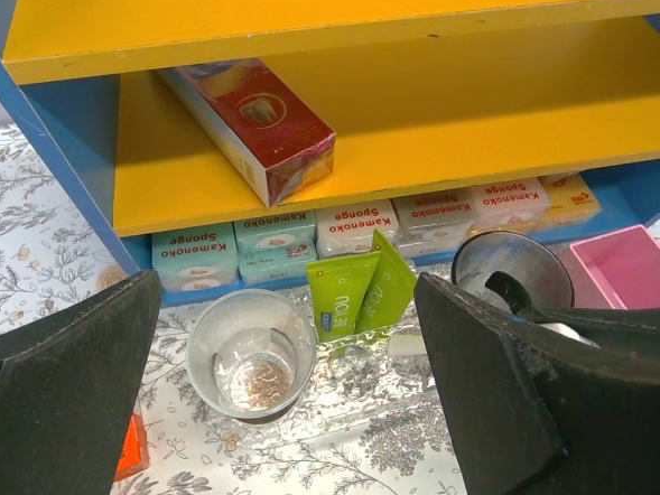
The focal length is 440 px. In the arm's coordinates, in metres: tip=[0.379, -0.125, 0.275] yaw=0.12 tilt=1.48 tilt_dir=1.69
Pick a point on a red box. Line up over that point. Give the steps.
Red box: pixel (270, 136)
Where the gripper would land: (285, 406)
Gap right in the image ≈ -0.012 m
Gap up in the image ≈ 0.137 m
Image right, in the arm's axes = (cos(yaw), sin(yaw)) = (cos(0.12), sin(0.12)) = (0.993, 0.120)
Image up, in the arm's axes = (-sin(yaw), cos(yaw)) = (-0.120, 0.993)
Move = gap right × image right + gap up × image up = -0.012 × (0.993, 0.120) + 0.137 × (-0.120, 0.993) = (-0.028, 0.135) m
New position = tip + move = (0.379, -0.125) + (-0.028, 0.135) = (0.351, 0.010) m
Length of the move = √((-0.028)² + 0.135²) = 0.138 m
Already lined up (within 0.02 m)? 0.138 ≥ 0.02, so no
